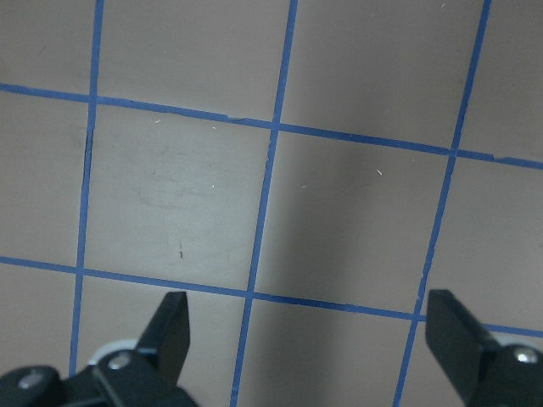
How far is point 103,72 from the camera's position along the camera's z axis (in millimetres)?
510

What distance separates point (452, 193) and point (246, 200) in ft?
0.919

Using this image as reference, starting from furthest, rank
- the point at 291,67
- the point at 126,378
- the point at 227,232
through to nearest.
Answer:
1. the point at 227,232
2. the point at 291,67
3. the point at 126,378

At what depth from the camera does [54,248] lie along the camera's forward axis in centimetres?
54.8

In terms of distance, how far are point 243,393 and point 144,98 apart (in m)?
0.441

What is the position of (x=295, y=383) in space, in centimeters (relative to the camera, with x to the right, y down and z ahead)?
(2.5, 26.8, 58.6)

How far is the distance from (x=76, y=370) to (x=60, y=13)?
19.40 inches

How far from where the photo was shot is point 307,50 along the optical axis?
50.6 centimetres

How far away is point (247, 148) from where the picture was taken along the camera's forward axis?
0.527 meters

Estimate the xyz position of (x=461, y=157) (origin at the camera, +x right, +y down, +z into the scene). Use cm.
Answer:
(24.4, -6.0, 53.0)

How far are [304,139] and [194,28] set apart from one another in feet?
0.647

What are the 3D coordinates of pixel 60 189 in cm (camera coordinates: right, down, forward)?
(-29.4, -1.7, 53.5)

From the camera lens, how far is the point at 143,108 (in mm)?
518

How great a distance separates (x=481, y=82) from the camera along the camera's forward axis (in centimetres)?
51.4

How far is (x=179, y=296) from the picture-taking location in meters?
0.139

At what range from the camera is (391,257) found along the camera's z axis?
554 mm

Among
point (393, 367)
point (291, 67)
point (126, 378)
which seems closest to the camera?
point (126, 378)

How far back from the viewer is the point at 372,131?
0.524 meters

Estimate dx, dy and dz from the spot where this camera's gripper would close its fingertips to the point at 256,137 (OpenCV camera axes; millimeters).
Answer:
(-40, -124, 365)

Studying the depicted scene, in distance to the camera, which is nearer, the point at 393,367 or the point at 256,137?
the point at 256,137

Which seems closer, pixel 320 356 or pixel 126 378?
pixel 126 378

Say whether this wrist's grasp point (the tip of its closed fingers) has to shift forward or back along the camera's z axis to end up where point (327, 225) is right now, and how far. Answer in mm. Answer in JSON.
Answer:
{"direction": "forward", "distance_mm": 386}

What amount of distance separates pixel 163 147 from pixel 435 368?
1.645 ft

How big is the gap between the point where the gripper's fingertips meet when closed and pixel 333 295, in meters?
0.419

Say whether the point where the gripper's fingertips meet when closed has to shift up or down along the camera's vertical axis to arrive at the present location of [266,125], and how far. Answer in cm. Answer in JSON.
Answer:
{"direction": "up", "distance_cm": 14.0}

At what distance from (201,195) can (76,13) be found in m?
0.276

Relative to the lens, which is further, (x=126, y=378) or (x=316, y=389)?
(x=316, y=389)
